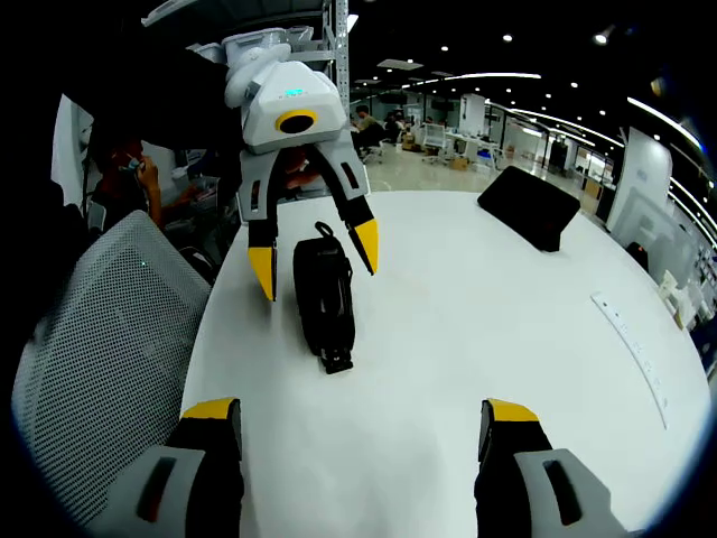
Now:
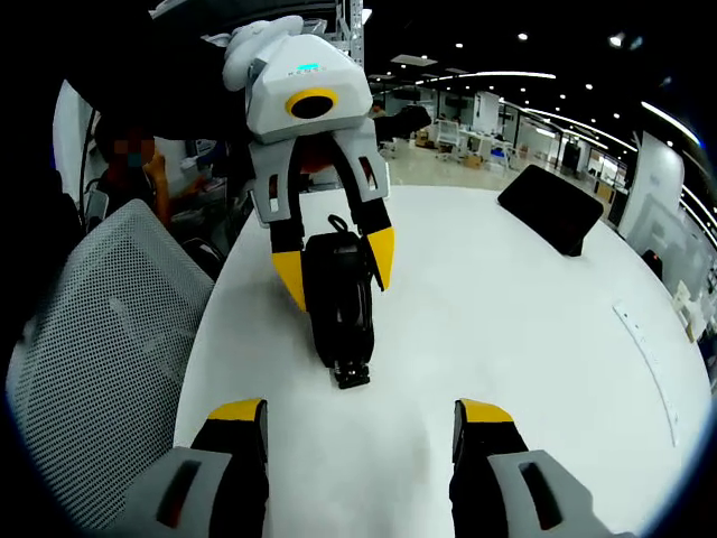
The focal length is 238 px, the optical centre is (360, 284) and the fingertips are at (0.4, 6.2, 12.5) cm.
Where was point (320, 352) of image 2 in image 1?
[309, 341]
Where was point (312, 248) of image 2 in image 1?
[298, 251]
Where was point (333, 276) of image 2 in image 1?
[318, 273]
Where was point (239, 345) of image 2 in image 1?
[235, 344]
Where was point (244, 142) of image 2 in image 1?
[236, 152]
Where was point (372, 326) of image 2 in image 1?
[352, 315]
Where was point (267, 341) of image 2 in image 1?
[261, 337]
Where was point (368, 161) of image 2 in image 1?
[348, 166]
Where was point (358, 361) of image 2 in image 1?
[341, 348]
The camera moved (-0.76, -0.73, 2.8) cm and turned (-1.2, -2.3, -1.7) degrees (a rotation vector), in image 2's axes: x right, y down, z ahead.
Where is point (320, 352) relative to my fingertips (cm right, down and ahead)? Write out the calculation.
Same point in image 1: (309, 341)
Lens distortion: small
Without the rotation = (309, 341) rotated by (1.2, 2.3, 1.7) degrees = (318, 334)
Parallax in y = 334 - 352 = -18 px
Pixels from centre = 334 - 284 = 50 px
Depth = (focal length * move down - pixels from centre * move ahead) / parallax = (238 * (-0.73) - 50 * 2.8) / (-18) = (-173.74 - 140) / (-18) = -313.74 / (-18) = 17.4 cm
Right of the camera ~ -3.0 cm
Down from the camera ~ 5.2 cm
Offset = (right, down, depth) - fingertips = (-3.0, 5.2, 17.4) - (0.4, 6.2, 12.5) = (-3.4, -1.0, 4.9) cm
Between the fingers? no
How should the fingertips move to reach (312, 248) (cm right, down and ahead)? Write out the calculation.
Same point in image 1: (298, 251)
Lens distortion: small
Without the rotation = (298, 251) rotated by (1.2, 2.3, 1.7) degrees = (309, 245)
Parallax in x = 309 - 312 = -3 px, too small to triangulate
Depth ~ 16.6 cm
Right of the camera ~ -3.5 cm
Down from the camera ~ -2.6 cm
Offset = (right, down, depth) - fingertips = (-3.5, -2.6, 16.6) - (0.4, 6.2, 12.5) = (-3.9, -8.8, 4.1) cm
Between the fingers? no
